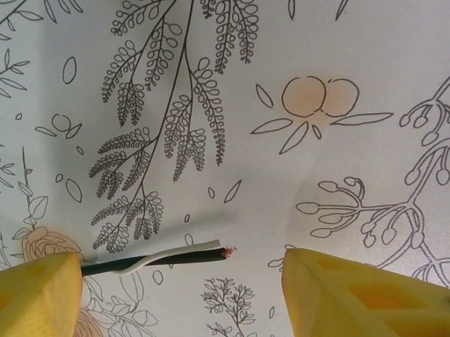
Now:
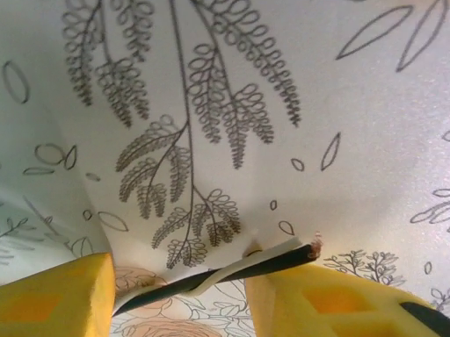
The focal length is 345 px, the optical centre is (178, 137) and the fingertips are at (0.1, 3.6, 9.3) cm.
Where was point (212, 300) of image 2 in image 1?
[111, 293]
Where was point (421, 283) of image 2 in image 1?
[265, 326]
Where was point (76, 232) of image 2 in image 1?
[42, 189]
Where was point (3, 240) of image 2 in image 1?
out of view
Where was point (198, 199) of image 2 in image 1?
[140, 195]
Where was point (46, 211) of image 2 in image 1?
[31, 163]
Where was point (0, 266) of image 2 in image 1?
out of view
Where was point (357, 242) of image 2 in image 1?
[231, 271]
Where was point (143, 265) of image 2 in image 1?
[76, 238]
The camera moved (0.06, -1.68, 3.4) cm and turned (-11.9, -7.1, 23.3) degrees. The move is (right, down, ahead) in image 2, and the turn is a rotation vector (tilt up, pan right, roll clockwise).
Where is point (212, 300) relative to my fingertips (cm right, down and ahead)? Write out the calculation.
In image 1: (111, 293)
Lens distortion: small
Without the rotation = (111, 293) rotated by (11.9, 7.1, -23.3) degrees = (205, 218)
Parallax in y = 218 - 300 = -82 px
Pixels from centre = 218 - 137 = 81 px
Depth = (focal length * move down - pixels from centre * move ahead) / parallax = (345 * (-1.68) - 81 * 3.4) / (-82) = (-579.6 - 275.4) / (-82) = -855 / (-82) = 10.4 cm
Right of the camera = (x - centre x) * depth / focal length = (212 - 178) * 10.4 / 345 = 1.0 cm
Down from the camera = (y - centre y) * depth / focal length = (300 - 137) * 10.4 / 345 = 4.9 cm
Offset = (right, down, depth) - fingertips = (1.0, 4.9, 10.4) - (0.1, 3.6, 9.3) = (0.9, 1.3, 1.1) cm
Would closing now pinch that exact spot? maybe
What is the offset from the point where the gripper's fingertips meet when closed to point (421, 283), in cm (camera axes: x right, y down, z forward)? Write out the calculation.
In image 1: (265, 326)
Lens distortion: small
Without the rotation = (265, 326) rotated by (11.9, 7.1, -23.3) degrees = (356, 195)
Parallax in y = 195 - 283 = -88 px
Pixels from centre = 195 - 137 = 58 px
Depth = (focal length * move down - pixels from centre * move ahead) / parallax = (345 * (-1.68) - 58 * 3.4) / (-88) = (-579.6 - 197.2) / (-88) = -776.8 / (-88) = 8.8 cm
Right of the camera = (x - centre x) * depth / focal length = (421 - 178) * 8.8 / 345 = 6.2 cm
Down from the camera = (y - centre y) * depth / focal length = (283 - 137) * 8.8 / 345 = 3.7 cm
Offset = (right, down, depth) - fingertips = (6.2, 3.7, 8.8) - (0.1, 3.6, 9.3) = (6.1, 0.1, -0.5) cm
Would closing now pinch that exact spot? no
